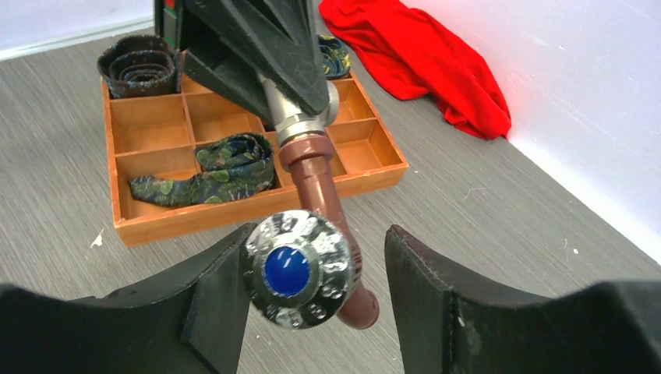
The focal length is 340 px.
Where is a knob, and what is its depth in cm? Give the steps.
Pixel: (297, 260)
Opposite edges: (284, 212), (312, 326)
Apparent size = √((312 − 284)² + (326 − 212)²) = 117 px
Actual size ≈ 4.0 cm
Depth = focal length × actual size / apparent size = 340 × 4.0 / 117 = 11.6 cm
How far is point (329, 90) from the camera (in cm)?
17.6
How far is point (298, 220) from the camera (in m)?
0.117
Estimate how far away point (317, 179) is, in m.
0.160
